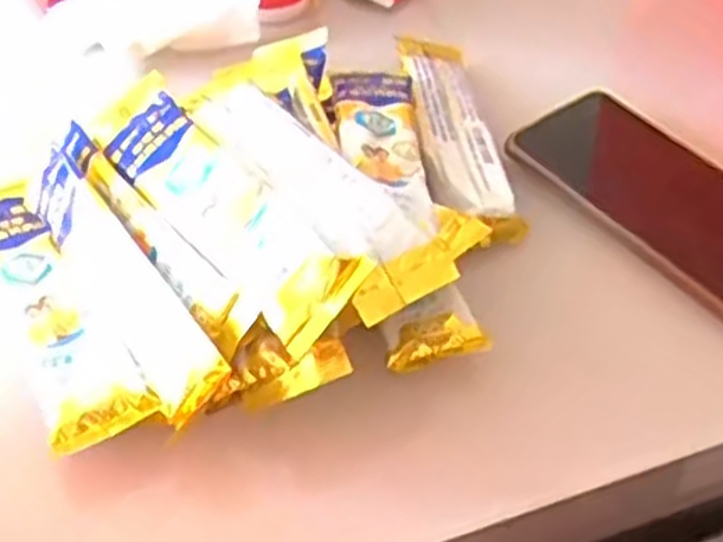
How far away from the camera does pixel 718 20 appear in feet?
1.951

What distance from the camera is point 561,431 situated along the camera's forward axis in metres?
0.400

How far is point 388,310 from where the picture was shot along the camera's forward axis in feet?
1.118

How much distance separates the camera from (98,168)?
1.348 ft

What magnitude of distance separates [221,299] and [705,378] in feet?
0.693

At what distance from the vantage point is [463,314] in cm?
38.7

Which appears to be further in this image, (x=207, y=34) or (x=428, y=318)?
(x=207, y=34)

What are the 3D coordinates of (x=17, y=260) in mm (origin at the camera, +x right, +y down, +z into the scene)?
(-153, -5, 407)

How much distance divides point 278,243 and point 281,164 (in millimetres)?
48

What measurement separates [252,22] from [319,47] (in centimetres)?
8.3

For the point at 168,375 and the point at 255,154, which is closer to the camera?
the point at 168,375

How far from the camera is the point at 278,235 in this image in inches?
13.91

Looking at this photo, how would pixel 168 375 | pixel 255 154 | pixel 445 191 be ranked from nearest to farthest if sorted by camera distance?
pixel 168 375, pixel 255 154, pixel 445 191

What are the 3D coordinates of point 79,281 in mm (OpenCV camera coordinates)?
(-118, 4, 386)

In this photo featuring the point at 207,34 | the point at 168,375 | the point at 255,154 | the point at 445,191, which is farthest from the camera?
the point at 207,34

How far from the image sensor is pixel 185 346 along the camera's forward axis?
351mm

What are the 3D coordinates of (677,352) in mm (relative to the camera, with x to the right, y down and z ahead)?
(143, 37, 409)

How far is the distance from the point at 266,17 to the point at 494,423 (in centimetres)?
29.7

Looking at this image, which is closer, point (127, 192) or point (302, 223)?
point (302, 223)

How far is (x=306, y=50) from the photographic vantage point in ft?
1.576

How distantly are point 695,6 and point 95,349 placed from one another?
470 mm

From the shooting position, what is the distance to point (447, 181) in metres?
0.444

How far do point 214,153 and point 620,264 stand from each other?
19.6cm
